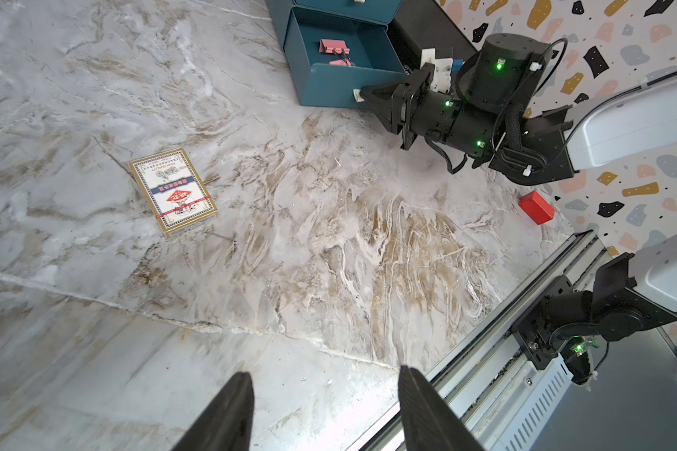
- how far sideways is the bottom drawer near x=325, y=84 from the tool tip
In m, please. Return JSON. Positive means left.
- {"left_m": 0.003}
- How far does the camera sit from the bottom drawer (m)? Return JSON.
- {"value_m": 0.406}
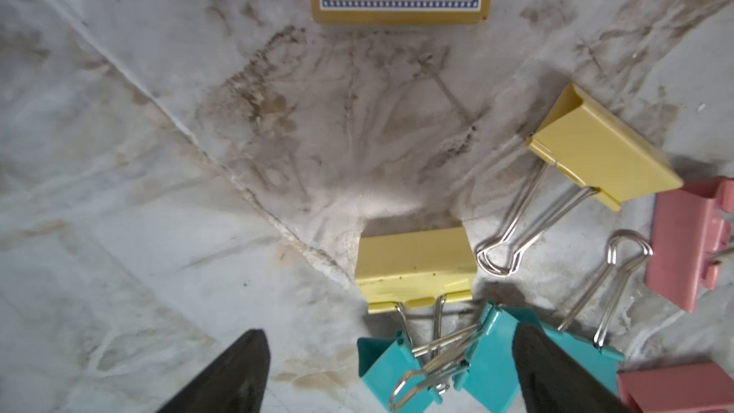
- how far sideways is the pale yellow binder clip near x=618, y=168 from the tool tip
In m, please. Return JSON. Use signs: + is left.
- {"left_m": -0.088}
- How far does the camera sit from the pale yellow binder clip near x=618, y=168 (m)? Return JSON.
- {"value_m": 0.109}
